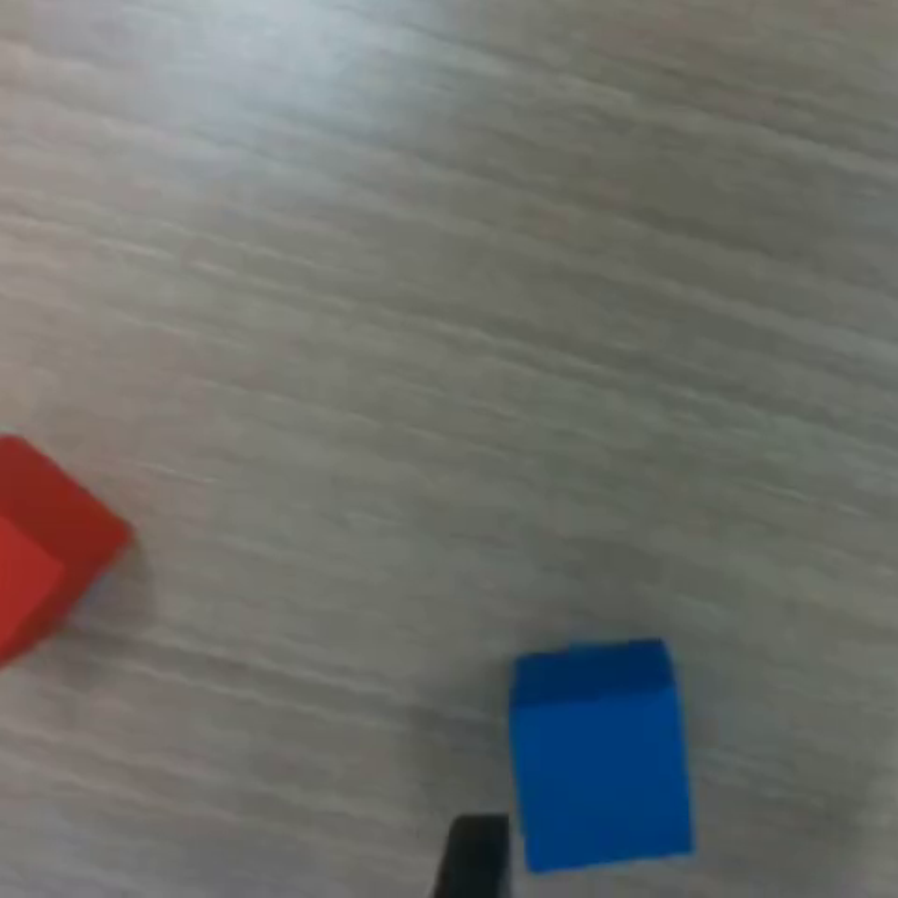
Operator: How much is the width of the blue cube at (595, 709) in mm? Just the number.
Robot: 25
